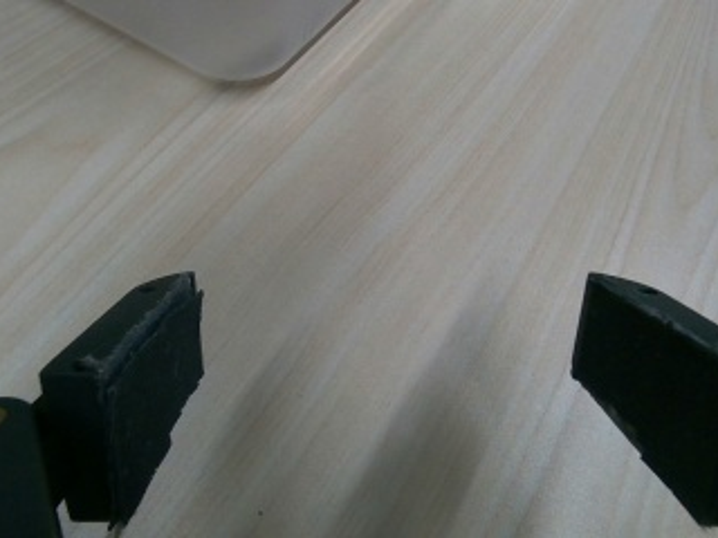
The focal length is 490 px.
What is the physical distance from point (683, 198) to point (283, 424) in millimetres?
148

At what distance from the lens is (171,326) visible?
7.7 centimetres

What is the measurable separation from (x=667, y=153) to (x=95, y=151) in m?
0.193

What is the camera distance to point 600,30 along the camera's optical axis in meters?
0.204

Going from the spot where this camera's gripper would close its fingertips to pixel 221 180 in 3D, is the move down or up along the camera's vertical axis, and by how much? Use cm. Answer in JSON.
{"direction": "up", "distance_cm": 3.4}

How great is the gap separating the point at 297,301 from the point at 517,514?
0.248 feet

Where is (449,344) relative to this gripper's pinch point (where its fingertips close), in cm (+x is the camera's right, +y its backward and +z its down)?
(1.8, -2.0, 1.4)

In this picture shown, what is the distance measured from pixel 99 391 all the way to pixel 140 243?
0.282 ft

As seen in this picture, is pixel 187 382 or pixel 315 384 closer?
pixel 187 382

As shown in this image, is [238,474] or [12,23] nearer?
[238,474]

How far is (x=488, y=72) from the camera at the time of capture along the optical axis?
0.184 m

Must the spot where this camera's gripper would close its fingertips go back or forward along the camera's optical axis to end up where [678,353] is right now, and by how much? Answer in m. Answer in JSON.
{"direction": "back", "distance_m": 0.039}

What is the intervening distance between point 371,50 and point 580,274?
11.0 cm

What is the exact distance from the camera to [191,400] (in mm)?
119

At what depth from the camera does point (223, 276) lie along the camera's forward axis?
135 mm

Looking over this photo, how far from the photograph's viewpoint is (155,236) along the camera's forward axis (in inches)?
5.44

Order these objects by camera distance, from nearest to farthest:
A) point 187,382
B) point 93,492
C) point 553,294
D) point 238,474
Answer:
1. point 93,492
2. point 187,382
3. point 238,474
4. point 553,294

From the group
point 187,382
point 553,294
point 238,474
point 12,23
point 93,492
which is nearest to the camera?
point 93,492

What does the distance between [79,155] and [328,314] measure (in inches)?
3.67

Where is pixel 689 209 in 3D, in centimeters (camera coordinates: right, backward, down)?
(10.9, -16.3, -2.0)

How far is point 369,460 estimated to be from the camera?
0.117m

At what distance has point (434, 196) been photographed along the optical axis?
155 millimetres

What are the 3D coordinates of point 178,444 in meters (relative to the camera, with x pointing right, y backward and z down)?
(-0.043, -0.114, 0.042)

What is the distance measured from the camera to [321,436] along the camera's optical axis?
11.9cm

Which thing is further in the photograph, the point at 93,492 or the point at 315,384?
the point at 315,384

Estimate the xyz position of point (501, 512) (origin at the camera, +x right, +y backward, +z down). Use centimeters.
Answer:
(3.3, -11.5, 5.7)

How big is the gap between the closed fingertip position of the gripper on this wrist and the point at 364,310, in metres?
0.023
